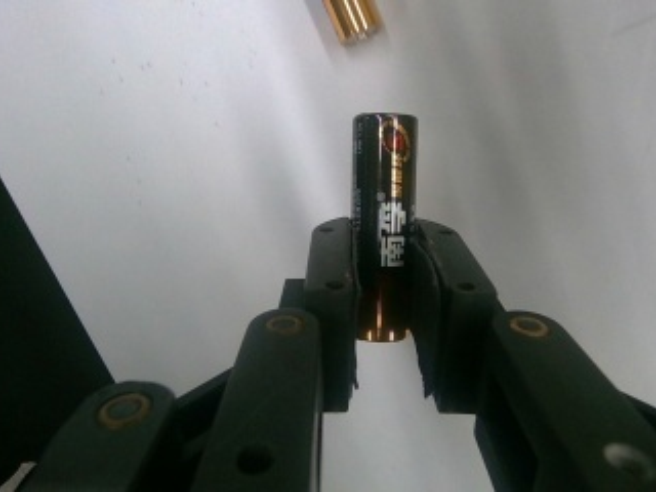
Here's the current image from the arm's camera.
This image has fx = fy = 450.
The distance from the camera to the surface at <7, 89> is 14.9 cm.
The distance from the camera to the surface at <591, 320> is 16.5 cm.
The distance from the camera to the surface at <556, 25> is 14.7 cm.
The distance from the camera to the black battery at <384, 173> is 9.8 cm.
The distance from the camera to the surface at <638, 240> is 16.0 cm.
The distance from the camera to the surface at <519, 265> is 16.1 cm.
